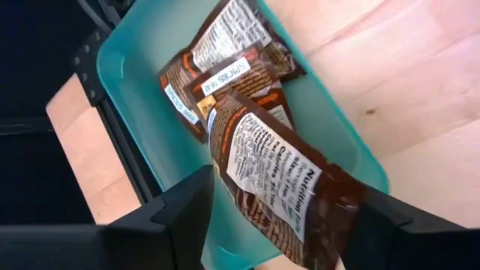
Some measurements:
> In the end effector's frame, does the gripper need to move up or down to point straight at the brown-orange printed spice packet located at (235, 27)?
Up.
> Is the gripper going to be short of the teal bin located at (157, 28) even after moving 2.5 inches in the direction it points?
Yep.
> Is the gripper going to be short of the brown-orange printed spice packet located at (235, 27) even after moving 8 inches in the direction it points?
Nope.
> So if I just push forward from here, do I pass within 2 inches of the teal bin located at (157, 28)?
Nope.
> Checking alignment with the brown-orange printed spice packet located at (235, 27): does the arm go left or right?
Left.
